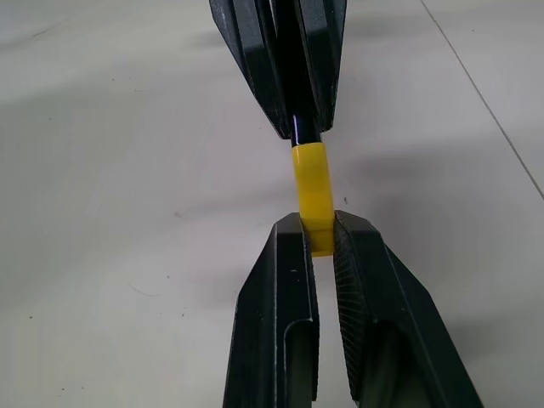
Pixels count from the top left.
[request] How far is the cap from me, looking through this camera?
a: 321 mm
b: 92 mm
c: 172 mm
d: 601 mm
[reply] b
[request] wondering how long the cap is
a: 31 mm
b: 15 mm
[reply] a
